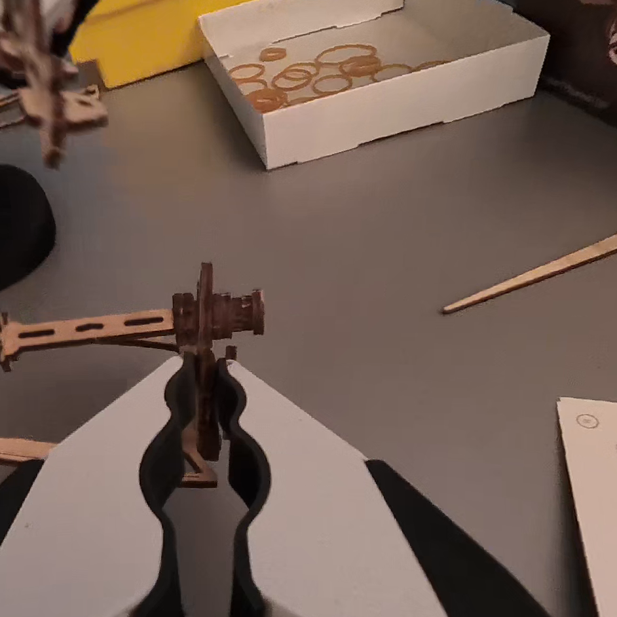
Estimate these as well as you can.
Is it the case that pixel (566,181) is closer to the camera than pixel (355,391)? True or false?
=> False
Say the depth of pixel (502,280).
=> 25.8 cm
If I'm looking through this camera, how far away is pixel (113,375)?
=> 22.3 cm
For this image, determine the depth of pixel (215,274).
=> 27.1 cm
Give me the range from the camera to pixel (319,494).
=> 8.5 cm
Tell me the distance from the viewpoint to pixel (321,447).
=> 9.6 cm
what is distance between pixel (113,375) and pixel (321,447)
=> 15.5 cm
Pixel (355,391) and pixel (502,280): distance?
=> 8.9 cm
